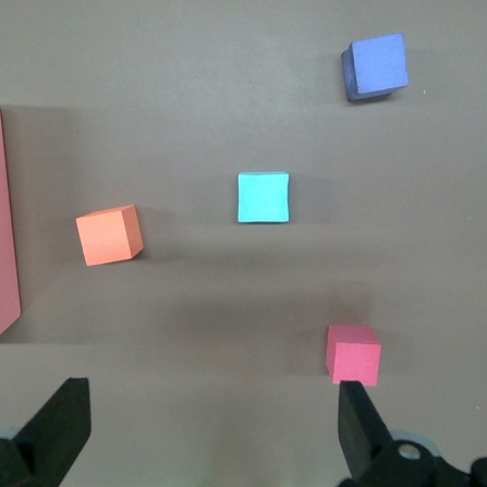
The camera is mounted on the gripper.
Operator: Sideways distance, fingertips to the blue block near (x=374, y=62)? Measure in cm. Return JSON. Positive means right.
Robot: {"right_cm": 16.0}
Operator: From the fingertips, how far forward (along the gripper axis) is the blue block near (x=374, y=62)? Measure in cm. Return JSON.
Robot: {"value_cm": 33.7}
